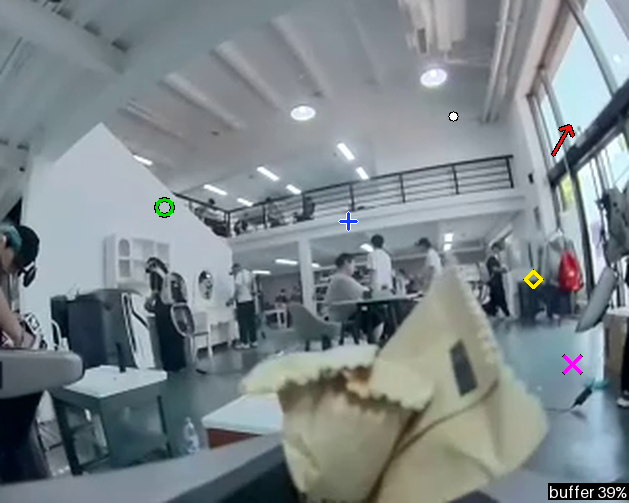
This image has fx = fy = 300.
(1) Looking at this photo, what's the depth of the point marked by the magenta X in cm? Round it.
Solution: approx. 200 cm
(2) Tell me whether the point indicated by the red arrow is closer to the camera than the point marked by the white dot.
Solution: yes
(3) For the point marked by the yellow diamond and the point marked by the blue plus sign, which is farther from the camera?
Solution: the point marked by the blue plus sign
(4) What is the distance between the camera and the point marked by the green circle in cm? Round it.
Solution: approx. 483 cm
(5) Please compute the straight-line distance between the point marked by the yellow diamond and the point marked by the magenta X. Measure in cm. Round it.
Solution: approx. 381 cm
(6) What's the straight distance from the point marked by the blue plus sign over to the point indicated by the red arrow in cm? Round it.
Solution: approx. 496 cm
